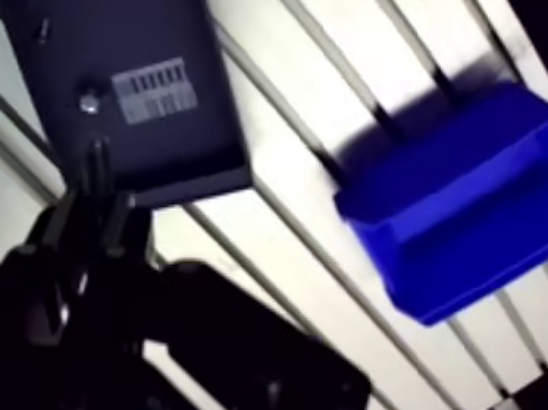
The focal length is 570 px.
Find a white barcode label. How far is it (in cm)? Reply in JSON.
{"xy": [156, 94], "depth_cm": 37.5}
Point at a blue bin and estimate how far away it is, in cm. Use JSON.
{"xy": [475, 202], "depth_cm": 40.2}
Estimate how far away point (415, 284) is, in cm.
39.3
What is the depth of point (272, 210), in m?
0.415
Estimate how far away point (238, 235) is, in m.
0.423
